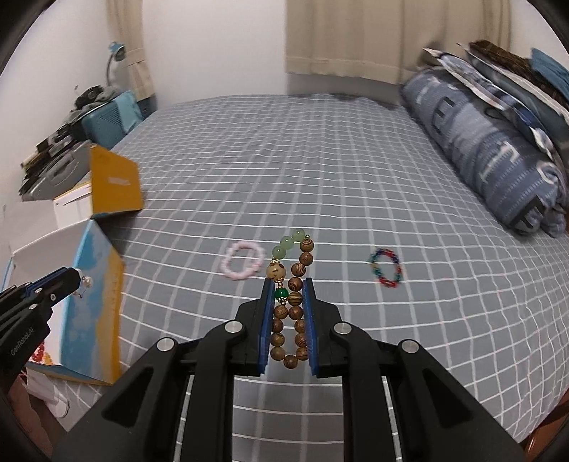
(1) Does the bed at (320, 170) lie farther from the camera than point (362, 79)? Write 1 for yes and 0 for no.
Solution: 0
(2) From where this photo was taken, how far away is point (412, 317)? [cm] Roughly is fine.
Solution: 26
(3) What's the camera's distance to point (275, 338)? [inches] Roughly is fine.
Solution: 4
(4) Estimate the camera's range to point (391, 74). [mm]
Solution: 697
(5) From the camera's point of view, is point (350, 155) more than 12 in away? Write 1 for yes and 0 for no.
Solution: 1
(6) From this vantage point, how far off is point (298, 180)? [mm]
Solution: 520
